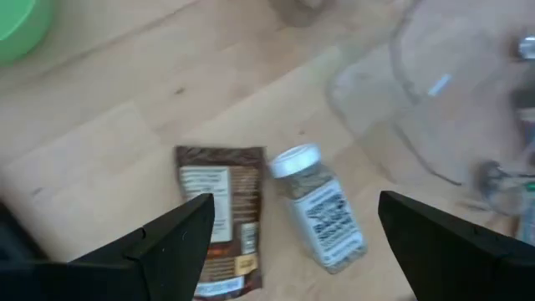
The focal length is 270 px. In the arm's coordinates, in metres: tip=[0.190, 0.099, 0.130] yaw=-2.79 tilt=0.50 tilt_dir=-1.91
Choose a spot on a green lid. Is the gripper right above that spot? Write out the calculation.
Green lid: at (25, 13)
Where the gripper would land: (233, 180)
Offset right in the picture ≈ -0.136 m
Offset up in the picture ≈ 0.111 m
Picture right, in the arm's axes = (cos(yaw), sin(yaw)) = (cos(-2.79), sin(-2.79)) = (-0.939, -0.344)
Picture up, in the arm's axes = (-sin(yaw), cos(yaw)) = (0.344, -0.939)
Move = offset right * picture right + offset up * picture up = -0.136 * (-0.939, -0.344) + 0.111 * (0.344, -0.939) = (0.166, -0.057) m
New position = tip + move = (0.190, 0.099) + (0.166, -0.057) = (0.356, 0.042) m
Length of the move = sqrt(0.166^2 + (-0.057)^2) = 0.176 m
Lined up (within 0.02 m)? 0.176 >= 0.02, so no
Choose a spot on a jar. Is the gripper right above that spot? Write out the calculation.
Jar: at (307, 181)
Where the gripper would land: (233, 180)
Offset right in the picture ≈ 0.053 m
Offset up in the picture ≈ 0.001 m
Picture right, in the arm's axes = (cos(yaw), sin(yaw)) = (cos(-2.79), sin(-2.79)) = (-0.939, -0.344)
Picture up, in the arm's axes = (-sin(yaw), cos(yaw)) = (0.344, -0.939)
Move = offset right * picture right + offset up * picture up = 0.053 * (-0.939, -0.344) + 0.001 * (0.344, -0.939) = (-0.049, -0.019) m
New position = tip + move = (0.190, 0.099) + (-0.049, -0.019) = (0.141, 0.080) m
Length of the move = sqrt((-0.049)^2 + (-0.019)^2) = 0.053 m
Lined up (within 0.02 m)? 0.053 >= 0.02, so no
